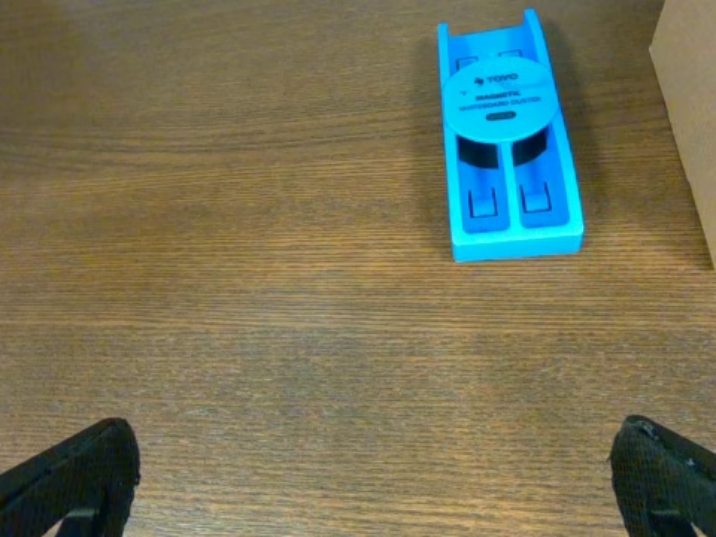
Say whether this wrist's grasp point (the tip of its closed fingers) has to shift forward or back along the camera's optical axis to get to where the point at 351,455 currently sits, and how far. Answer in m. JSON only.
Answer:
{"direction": "forward", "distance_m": 0.089}

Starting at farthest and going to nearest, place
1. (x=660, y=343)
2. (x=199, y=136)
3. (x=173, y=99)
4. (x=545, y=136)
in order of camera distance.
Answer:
1. (x=173, y=99)
2. (x=199, y=136)
3. (x=545, y=136)
4. (x=660, y=343)

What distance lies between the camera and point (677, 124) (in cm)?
21.2

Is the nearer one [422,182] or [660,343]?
[660,343]

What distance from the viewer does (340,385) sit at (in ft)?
0.65

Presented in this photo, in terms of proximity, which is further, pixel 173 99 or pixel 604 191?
pixel 173 99

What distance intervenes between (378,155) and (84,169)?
0.19 meters

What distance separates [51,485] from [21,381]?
0.20 m

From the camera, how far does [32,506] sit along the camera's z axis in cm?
6.9

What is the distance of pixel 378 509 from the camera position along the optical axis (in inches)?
6.79

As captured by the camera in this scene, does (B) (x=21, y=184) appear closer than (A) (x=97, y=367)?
No

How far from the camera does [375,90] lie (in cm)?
27.7

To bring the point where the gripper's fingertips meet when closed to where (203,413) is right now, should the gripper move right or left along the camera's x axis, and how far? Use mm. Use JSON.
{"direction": "left", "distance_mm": 69}

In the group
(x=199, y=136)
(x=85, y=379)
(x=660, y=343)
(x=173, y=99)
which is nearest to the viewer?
(x=660, y=343)

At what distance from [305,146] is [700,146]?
0.19 m

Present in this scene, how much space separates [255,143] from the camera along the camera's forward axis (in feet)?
0.92

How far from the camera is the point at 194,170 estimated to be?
28.1 centimetres

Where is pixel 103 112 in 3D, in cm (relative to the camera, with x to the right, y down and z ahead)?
(-16.9, -10.4, 32.9)

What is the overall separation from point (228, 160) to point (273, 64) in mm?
78

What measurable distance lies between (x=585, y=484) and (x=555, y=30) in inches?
9.30

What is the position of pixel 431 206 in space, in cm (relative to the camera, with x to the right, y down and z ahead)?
(3.5, -2.9, 22.9)

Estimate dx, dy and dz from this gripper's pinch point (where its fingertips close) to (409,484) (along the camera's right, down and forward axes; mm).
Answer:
(15, 44, 79)

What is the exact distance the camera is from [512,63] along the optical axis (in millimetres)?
226

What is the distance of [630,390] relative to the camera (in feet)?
0.56

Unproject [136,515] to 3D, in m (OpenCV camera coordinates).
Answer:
(-0.087, 0.097, 0.193)

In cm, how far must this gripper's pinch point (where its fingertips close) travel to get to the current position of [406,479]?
9.2
